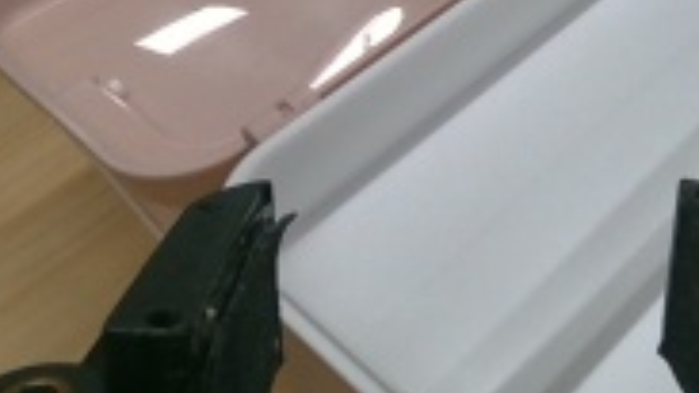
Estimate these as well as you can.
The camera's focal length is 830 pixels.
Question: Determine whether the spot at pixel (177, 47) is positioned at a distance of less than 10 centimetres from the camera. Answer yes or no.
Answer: No.

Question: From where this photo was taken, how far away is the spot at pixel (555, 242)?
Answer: 20 centimetres.

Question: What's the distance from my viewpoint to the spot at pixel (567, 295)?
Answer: 19 centimetres.

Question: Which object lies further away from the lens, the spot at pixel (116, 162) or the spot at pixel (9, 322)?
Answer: The spot at pixel (9, 322).

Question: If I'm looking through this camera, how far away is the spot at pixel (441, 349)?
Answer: 18 centimetres.

